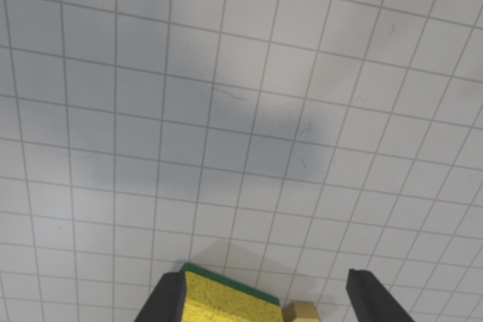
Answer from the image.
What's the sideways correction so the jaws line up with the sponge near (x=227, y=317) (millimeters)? Left 18 mm
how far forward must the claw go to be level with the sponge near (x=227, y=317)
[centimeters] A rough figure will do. 4 cm
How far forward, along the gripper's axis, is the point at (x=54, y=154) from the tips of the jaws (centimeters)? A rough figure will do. 7 cm
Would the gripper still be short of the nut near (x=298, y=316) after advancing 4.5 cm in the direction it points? Yes
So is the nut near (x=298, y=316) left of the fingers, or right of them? Right
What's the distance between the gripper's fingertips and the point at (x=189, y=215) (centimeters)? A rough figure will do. 8 cm
